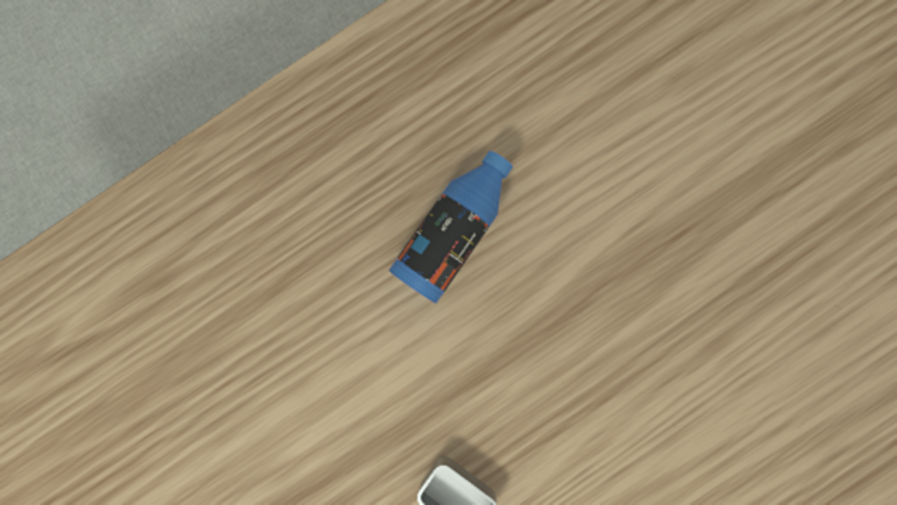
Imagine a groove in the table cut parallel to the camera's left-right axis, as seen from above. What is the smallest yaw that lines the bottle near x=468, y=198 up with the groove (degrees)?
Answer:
55 degrees
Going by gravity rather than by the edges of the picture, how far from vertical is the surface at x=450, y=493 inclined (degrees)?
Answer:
90 degrees
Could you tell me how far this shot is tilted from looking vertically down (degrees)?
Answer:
3 degrees
